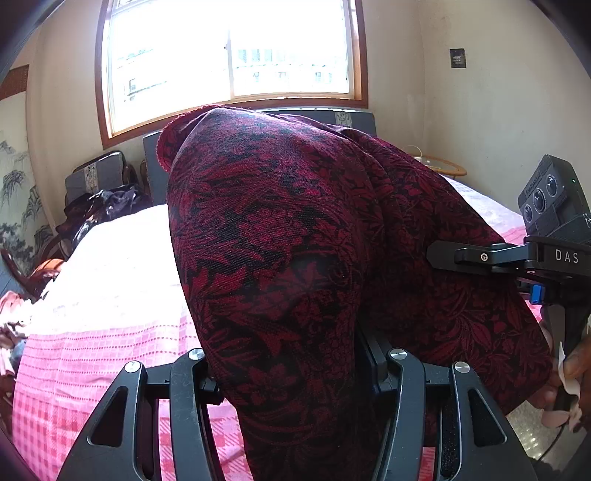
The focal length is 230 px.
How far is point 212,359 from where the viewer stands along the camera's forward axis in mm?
65

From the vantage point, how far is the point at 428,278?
0.135m

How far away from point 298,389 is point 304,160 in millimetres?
83

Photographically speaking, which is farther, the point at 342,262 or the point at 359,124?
the point at 359,124

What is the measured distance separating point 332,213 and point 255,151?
0.037m

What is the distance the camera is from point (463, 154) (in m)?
1.357

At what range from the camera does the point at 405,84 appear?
1387 mm

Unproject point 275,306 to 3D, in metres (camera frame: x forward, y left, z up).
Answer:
(0.065, 0.006, -0.017)

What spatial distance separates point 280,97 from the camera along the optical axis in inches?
53.00

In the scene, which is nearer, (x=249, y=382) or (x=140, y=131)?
(x=249, y=382)

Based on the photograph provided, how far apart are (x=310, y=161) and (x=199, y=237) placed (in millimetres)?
51

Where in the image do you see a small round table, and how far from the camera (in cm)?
[443,168], 115.2 cm

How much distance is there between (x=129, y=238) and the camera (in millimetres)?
419

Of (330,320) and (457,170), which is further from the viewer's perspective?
(457,170)

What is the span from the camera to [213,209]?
2.80 inches

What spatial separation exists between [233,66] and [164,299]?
164.5 cm

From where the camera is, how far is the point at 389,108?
4.858 feet

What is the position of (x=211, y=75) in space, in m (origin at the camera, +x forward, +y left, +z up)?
(1.187, 0.609, 1.247)
